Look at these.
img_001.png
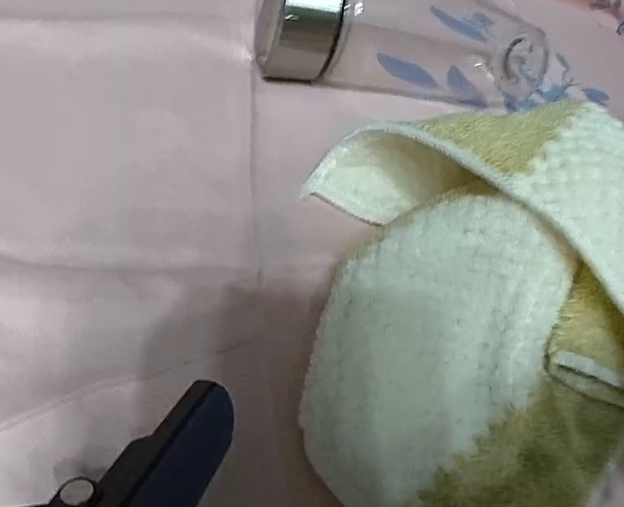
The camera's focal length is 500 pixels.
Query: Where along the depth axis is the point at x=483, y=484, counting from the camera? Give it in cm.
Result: 13.5 centimetres
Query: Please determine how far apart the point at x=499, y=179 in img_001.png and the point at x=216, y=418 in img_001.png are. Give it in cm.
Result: 11.0 centimetres
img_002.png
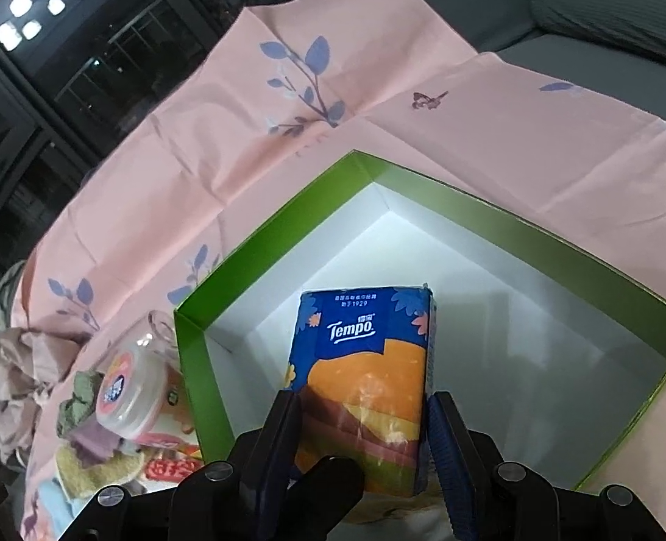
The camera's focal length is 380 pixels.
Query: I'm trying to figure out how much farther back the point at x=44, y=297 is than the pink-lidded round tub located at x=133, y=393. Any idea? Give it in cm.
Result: 40.6 centimetres
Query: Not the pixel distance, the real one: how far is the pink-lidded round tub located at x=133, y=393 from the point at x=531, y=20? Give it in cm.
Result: 78.9 centimetres
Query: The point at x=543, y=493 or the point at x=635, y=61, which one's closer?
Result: the point at x=543, y=493
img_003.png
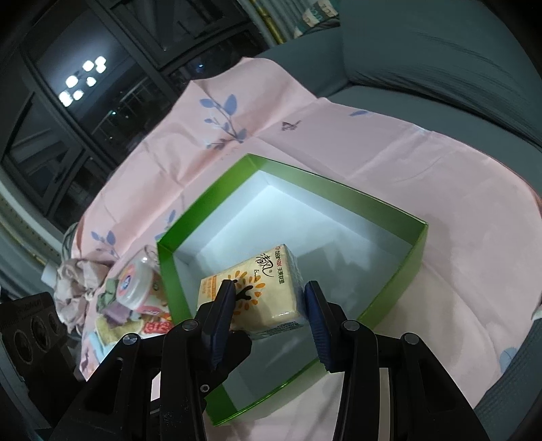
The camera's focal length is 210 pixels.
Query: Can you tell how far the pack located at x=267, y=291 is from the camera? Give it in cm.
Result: 11.6 centimetres
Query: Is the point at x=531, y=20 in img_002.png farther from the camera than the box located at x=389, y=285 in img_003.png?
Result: yep
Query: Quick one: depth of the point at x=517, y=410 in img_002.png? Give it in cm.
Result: 17.4 centimetres
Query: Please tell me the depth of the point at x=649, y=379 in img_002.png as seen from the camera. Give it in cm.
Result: 13.1 centimetres
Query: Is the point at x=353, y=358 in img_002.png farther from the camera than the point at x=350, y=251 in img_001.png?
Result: nope
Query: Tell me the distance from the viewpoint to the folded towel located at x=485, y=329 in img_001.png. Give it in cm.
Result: 15.5 centimetres
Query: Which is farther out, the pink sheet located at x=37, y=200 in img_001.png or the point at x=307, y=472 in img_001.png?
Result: the pink sheet located at x=37, y=200 in img_001.png
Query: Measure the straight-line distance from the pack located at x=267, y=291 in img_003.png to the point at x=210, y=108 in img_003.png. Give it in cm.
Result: 55.7 centimetres
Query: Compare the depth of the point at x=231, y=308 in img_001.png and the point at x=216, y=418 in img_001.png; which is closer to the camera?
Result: the point at x=216, y=418 in img_001.png
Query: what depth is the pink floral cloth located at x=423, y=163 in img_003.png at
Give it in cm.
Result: 23.1 centimetres
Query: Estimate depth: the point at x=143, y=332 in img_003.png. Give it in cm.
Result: 24.7 centimetres
